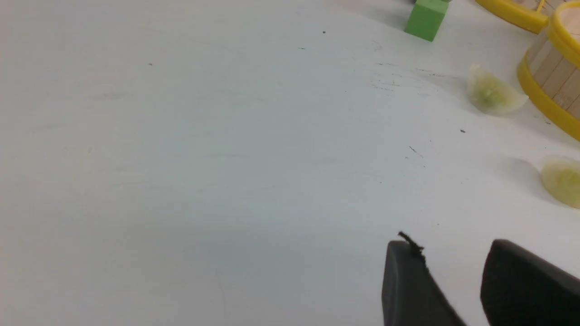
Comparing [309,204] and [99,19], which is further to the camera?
[99,19]

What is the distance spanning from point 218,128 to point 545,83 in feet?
1.061

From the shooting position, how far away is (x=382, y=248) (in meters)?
0.252

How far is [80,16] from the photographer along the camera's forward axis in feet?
1.226

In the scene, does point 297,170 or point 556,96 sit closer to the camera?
point 297,170

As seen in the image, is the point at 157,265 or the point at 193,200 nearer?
the point at 157,265

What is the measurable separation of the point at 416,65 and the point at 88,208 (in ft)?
1.102

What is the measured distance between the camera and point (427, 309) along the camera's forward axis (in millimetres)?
79

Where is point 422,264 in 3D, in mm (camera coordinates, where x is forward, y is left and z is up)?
(98, -31, -23)

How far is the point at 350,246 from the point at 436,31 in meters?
0.318

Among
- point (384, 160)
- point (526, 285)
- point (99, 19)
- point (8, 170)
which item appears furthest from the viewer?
point (99, 19)

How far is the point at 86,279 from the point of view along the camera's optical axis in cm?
20.6

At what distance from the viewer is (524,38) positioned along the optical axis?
20.84 inches

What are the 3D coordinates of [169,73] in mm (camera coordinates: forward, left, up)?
(339, 101, 78)

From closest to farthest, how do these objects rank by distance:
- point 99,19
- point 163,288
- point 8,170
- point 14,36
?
point 163,288 → point 8,170 → point 14,36 → point 99,19

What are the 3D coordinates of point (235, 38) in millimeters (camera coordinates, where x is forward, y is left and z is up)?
(396, 55, 126)

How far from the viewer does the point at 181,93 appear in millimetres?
322

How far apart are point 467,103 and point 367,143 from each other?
136 millimetres

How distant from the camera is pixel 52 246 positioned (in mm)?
215

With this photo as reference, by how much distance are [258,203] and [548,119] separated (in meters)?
0.313

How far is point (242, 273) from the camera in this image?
0.732ft

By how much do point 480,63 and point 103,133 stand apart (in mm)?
392

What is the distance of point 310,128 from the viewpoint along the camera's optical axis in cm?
32.1
